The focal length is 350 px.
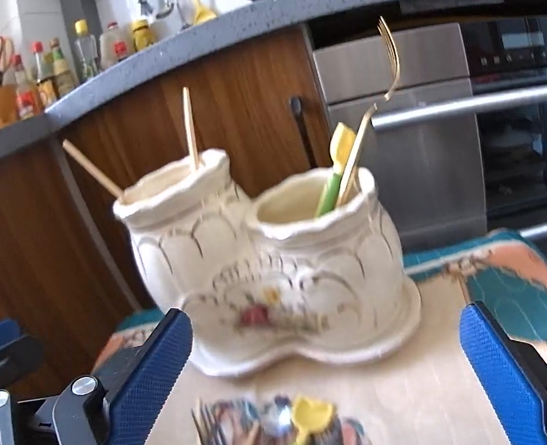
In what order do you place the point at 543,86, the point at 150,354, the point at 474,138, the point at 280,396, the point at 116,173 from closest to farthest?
the point at 150,354 < the point at 280,396 < the point at 543,86 < the point at 474,138 < the point at 116,173

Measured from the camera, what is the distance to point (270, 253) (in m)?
0.19

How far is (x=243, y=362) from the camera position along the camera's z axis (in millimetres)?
233

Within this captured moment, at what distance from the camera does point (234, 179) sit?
50.8 cm

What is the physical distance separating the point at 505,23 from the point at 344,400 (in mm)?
472

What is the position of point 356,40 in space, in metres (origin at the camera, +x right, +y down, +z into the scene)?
(0.098, -0.229, 0.391)

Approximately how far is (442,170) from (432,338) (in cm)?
30.3

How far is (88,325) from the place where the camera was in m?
0.54

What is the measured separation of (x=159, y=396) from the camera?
8.7cm

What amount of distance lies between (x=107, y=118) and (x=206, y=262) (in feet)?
1.40

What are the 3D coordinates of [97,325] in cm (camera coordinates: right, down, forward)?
(-32.3, 18.3, 56.2)

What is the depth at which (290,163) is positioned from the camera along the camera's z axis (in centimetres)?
48.0

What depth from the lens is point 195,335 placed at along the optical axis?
0.22 metres

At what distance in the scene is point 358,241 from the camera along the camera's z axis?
7.09 inches

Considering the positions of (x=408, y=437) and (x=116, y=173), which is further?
(x=116, y=173)

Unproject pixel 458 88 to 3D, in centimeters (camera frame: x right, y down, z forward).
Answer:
(23.5, -17.5, 38.7)

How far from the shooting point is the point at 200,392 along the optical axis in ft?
0.81

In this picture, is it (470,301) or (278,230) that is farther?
(470,301)

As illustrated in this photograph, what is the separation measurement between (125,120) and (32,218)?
222mm

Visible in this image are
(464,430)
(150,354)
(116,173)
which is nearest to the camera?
(150,354)

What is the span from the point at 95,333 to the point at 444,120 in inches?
25.71

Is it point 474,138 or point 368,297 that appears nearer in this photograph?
point 368,297

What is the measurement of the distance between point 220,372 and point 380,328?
0.379ft
